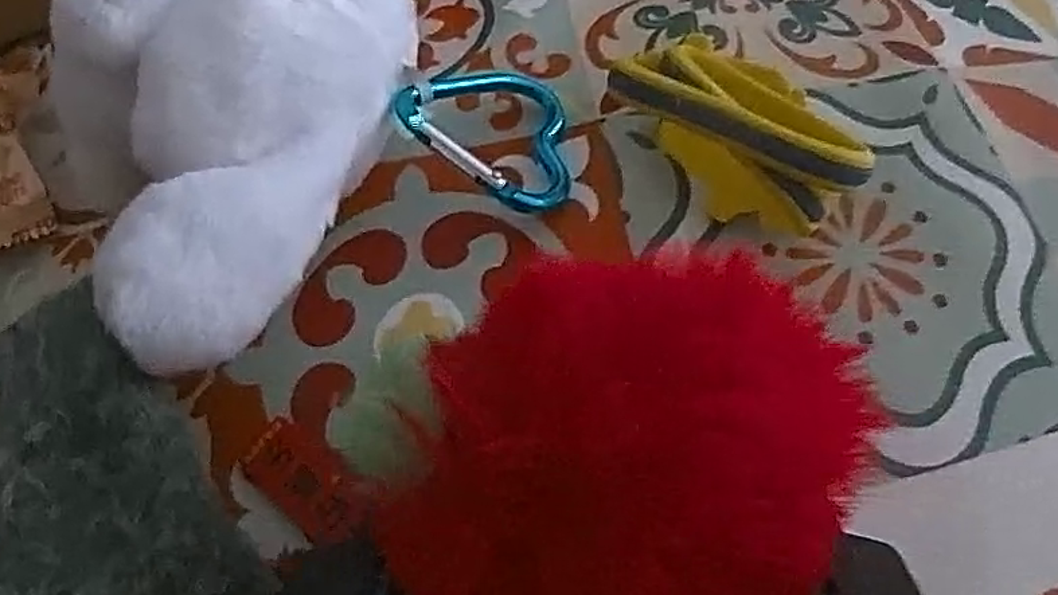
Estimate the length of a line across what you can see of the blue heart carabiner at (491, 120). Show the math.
True span ≈ 3.8 cm
Opposite edges: (436, 80), (571, 178)
Span in the image = √((571 − 436)² + (178 − 80)²) = 167 px
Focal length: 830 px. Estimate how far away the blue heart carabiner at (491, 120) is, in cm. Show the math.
Depth = focal length × true span / span in the image = 830 × 3.8 / 167 = 18.9 cm
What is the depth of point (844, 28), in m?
0.213
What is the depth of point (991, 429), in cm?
14.5
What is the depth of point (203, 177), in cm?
13.9
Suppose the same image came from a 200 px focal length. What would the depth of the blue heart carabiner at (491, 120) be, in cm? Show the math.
Depth = focal length × true span / span in the image = 200 × 3.8 / 167 = 4.6 cm
